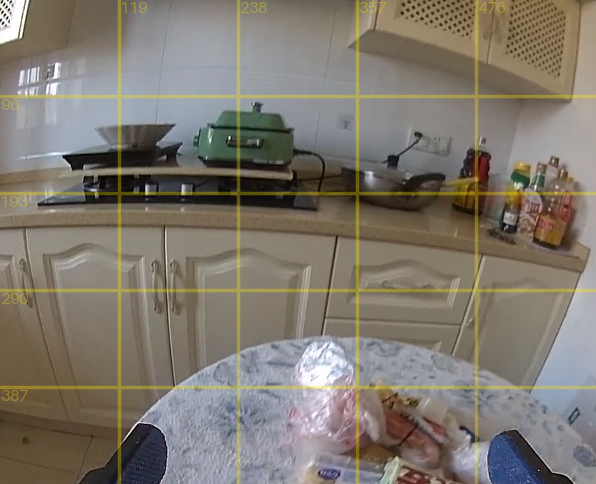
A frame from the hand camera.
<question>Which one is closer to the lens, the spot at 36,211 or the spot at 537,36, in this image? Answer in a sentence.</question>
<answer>That's the spot at 36,211.</answer>
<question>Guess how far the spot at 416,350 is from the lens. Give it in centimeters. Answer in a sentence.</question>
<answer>Its depth is about 53.8 centimeters.</answer>
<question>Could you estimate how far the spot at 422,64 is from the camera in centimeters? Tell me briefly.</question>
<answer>Roughly 126.0 centimeters from the viewpoint.</answer>
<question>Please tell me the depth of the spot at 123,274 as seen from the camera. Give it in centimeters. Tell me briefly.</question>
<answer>87.3 centimeters, roughly.</answer>
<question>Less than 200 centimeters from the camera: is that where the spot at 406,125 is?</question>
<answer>Yes</answer>
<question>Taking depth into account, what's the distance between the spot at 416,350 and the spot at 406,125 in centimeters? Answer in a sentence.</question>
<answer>The distance is about 103.8 centimeters.</answer>
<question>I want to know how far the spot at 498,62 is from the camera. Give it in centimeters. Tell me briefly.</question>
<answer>Somewhere near 100.6 centimeters.</answer>
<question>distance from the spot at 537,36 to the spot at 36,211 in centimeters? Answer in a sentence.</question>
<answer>The distance is about 155.5 centimeters.</answer>
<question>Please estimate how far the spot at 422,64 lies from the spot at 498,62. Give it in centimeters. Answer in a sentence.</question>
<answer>My estimate is 31.3 centimeters.</answer>
